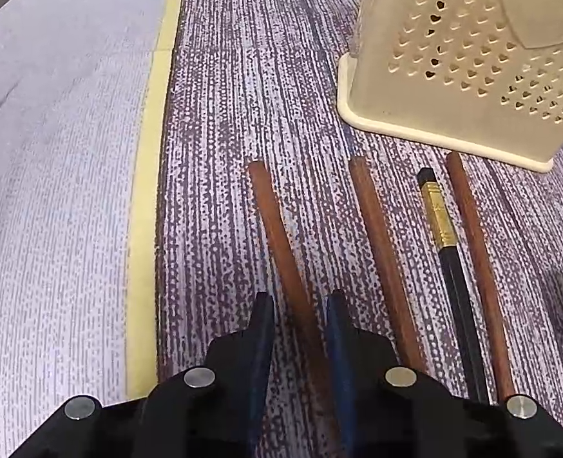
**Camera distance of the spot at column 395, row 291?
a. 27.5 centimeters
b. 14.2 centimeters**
b

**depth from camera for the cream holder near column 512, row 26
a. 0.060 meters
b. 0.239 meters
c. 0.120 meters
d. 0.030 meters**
c

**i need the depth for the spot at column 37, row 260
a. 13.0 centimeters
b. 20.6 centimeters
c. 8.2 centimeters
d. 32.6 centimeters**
a

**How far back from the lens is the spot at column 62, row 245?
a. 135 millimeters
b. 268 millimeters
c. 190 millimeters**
a

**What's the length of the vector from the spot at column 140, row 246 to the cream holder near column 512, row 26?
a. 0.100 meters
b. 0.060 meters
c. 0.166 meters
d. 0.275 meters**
c

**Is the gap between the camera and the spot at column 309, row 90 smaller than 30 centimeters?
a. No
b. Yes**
b

